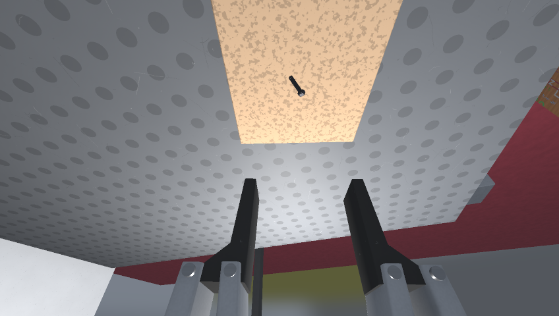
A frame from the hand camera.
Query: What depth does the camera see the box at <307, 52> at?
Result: about 172 millimetres
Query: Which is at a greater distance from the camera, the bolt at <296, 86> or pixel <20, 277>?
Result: pixel <20, 277>
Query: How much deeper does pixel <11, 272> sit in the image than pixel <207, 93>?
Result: about 291 millimetres
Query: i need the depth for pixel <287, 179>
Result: about 345 millimetres
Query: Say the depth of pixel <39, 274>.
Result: about 559 millimetres
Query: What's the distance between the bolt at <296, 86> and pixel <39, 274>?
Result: about 832 millimetres
